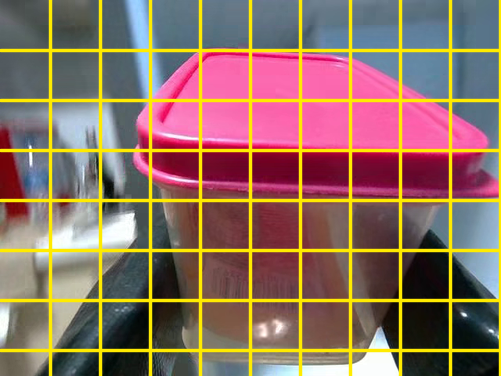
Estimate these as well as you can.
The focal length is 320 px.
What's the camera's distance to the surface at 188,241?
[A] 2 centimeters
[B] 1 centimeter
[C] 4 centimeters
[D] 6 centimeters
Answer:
D
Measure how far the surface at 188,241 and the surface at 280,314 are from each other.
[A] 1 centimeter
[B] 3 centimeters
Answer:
B
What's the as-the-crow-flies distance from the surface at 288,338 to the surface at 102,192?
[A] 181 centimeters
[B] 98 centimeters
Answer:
B
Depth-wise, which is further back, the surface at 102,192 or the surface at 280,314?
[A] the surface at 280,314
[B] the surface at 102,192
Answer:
B
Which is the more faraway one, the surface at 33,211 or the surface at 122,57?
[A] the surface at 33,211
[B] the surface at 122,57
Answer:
A
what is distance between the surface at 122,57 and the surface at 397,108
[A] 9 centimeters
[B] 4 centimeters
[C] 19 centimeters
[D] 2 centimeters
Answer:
C
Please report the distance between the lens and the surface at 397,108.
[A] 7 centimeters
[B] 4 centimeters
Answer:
A
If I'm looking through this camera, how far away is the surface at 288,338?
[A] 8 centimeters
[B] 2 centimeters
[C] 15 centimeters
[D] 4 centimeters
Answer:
A
